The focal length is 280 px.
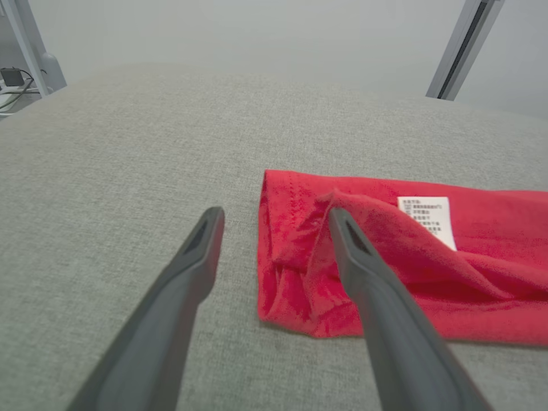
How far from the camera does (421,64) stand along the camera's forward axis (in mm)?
595

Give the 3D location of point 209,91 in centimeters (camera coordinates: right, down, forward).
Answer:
(-7.2, -13.0, 31.8)

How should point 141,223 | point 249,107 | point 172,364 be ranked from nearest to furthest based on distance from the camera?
point 172,364 < point 141,223 < point 249,107

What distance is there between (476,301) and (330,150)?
145 millimetres

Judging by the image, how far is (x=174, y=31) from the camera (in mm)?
655

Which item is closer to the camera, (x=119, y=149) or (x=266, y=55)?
(x=119, y=149)

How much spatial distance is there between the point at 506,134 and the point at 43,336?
398 mm

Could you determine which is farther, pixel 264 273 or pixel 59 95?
pixel 59 95

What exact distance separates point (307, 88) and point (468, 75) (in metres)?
0.493

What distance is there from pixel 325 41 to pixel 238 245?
23.67 inches

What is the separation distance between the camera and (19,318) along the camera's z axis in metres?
0.132

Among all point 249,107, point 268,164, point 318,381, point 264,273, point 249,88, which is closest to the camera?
point 318,381

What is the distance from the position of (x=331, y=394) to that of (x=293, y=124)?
21.5cm

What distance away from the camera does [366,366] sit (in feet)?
0.401

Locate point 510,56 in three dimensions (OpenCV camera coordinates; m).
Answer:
(0.504, -0.318, 0.551)

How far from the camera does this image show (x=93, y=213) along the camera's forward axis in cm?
17.6

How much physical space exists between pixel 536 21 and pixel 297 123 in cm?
62.2

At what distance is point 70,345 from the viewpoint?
12.6 cm

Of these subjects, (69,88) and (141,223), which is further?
(69,88)

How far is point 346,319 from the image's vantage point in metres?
0.130

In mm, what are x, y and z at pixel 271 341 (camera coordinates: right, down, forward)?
(-1, 61, 128)

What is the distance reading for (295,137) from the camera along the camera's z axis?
24.6 cm

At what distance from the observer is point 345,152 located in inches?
9.11
